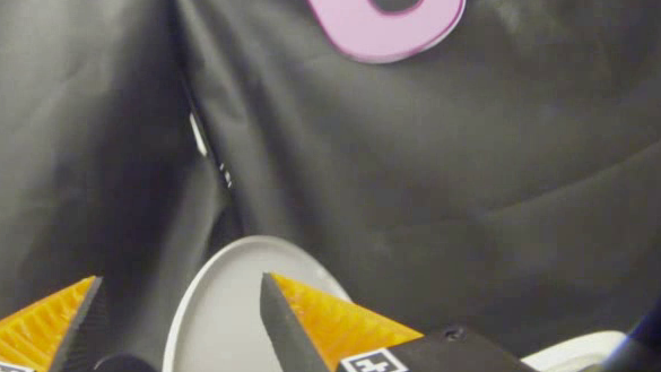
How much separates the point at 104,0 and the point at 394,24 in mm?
486

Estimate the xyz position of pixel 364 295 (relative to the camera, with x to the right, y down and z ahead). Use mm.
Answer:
(76, 222, 626)

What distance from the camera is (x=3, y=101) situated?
28.5cm

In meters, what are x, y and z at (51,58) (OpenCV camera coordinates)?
(-0.360, -0.187, 0.346)

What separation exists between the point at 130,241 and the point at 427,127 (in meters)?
0.451

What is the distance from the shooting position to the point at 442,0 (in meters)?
0.491

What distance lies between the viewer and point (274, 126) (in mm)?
583

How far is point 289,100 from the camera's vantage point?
580 mm

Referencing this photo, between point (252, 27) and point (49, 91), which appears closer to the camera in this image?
point (49, 91)

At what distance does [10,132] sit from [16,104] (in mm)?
47

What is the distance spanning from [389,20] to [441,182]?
0.964 feet

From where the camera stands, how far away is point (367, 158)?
576 millimetres

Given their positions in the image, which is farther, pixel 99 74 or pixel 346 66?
pixel 346 66

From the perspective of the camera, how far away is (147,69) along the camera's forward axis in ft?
1.528

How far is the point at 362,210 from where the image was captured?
59.5cm

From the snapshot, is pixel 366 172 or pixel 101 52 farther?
pixel 366 172

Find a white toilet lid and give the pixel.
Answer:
[234,351]

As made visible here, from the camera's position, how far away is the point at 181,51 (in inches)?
22.00
